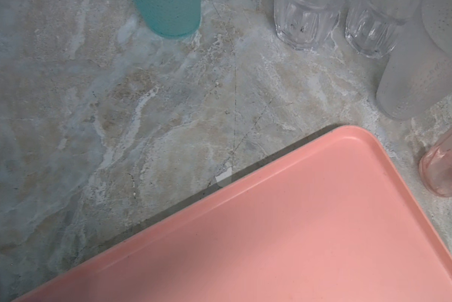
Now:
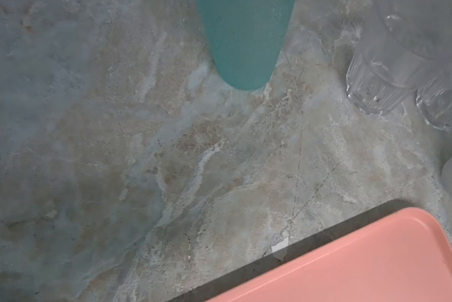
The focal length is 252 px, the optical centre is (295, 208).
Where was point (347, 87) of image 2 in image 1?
[276, 27]
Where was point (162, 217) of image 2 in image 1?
[104, 161]
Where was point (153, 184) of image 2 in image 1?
[91, 131]
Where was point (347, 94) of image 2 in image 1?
[276, 34]
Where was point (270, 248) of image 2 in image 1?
[214, 179]
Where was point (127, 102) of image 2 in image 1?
[58, 60]
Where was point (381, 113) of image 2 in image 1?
[313, 48]
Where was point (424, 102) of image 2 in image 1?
[352, 34]
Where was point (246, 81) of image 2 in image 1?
[172, 27]
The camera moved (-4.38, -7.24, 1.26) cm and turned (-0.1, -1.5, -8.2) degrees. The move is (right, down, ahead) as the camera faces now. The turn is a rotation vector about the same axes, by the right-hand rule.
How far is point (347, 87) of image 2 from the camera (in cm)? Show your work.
In image 1: (276, 27)
Lens distortion: small, but non-square pixels can throw off triangulation
Depth ≈ 28.0 cm
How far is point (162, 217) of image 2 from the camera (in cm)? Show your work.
In image 1: (104, 161)
Lens distortion: small
With the camera's turn undone = (104, 161) rotated by (0.1, 1.5, 8.2) degrees = (123, 136)
Parallax in y = 136 − 217 = -81 px
Pixels from centre = 136 − 208 = -72 px
Depth = (focal length × move down − pixels from centre × move ahead) ÷ parallax = (252 × (-7.24) − (-72) × 1.26) ÷ (-81) = (-1824.48 − (-90.72)) ÷ (-81) = -1733.76 ÷ (-81) = 21.4 cm
